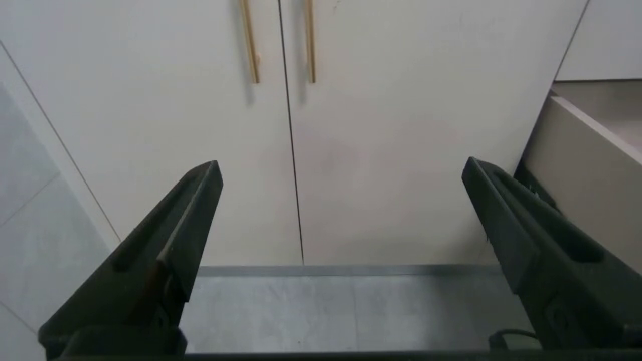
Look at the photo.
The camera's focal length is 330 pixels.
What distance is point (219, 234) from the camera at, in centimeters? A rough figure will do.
Looks like 71 centimeters.
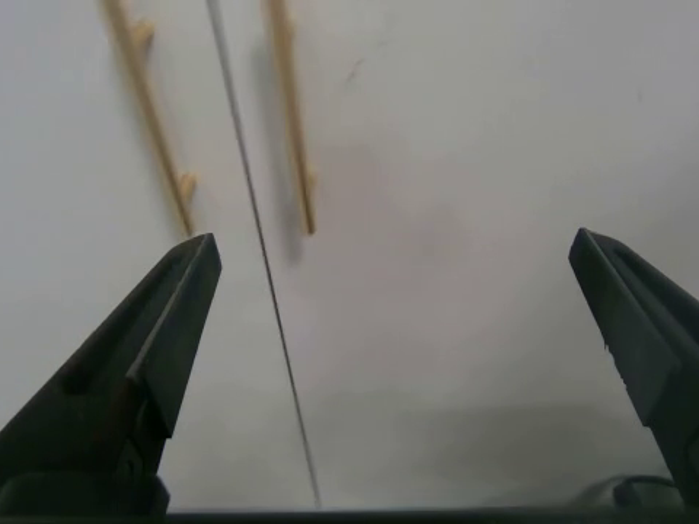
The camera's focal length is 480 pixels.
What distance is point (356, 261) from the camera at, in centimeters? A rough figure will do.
Looks like 33 centimeters.
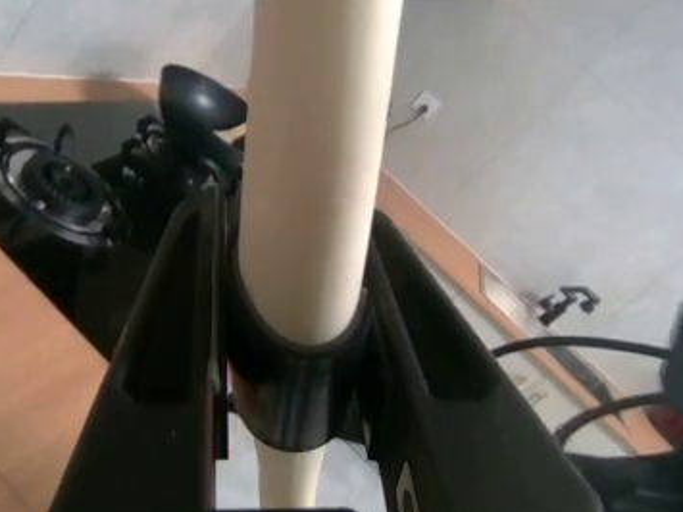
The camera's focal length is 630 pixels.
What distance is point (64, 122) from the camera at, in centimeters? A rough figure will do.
Looks like 82 centimeters.
